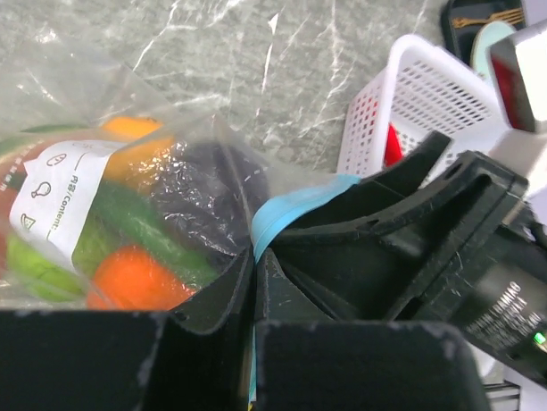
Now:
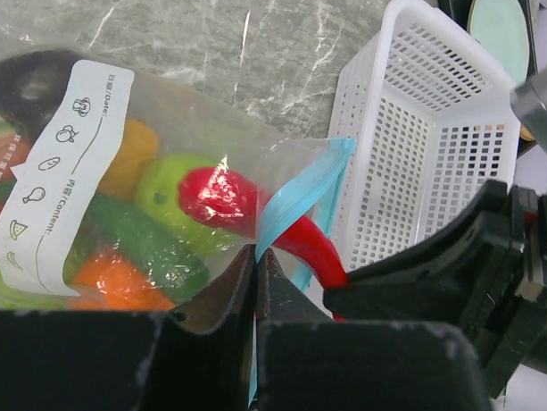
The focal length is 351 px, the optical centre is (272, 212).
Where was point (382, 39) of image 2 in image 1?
[393, 72]
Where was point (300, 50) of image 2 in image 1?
[316, 80]
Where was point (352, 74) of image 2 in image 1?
[365, 102]
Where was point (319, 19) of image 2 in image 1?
[333, 52]
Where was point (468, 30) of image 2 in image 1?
[470, 65]
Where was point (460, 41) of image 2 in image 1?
[460, 75]
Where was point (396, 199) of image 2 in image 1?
hidden
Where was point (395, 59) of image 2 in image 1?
[401, 91]
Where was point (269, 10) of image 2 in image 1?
[288, 44]
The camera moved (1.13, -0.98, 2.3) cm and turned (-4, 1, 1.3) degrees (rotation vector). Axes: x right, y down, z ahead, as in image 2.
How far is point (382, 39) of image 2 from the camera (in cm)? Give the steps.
Match in image 1: (393, 72)
Lens distortion: small
With the camera's turn undone = (393, 72) rotated by (4, -1, -1.3) degrees = (386, 41)
Parallax in x = 386 - 382 = 4 px, too small to triangulate
Depth by eye ≈ 30.3 cm
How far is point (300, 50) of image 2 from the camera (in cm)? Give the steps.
Match in image 1: (316, 80)
Lens distortion: small
With the camera's turn undone = (316, 80) rotated by (4, -1, -1.3) degrees = (308, 51)
Parallax in x = 308 - 300 = 8 px, too small to triangulate
Depth by eye ≈ 38.6 cm
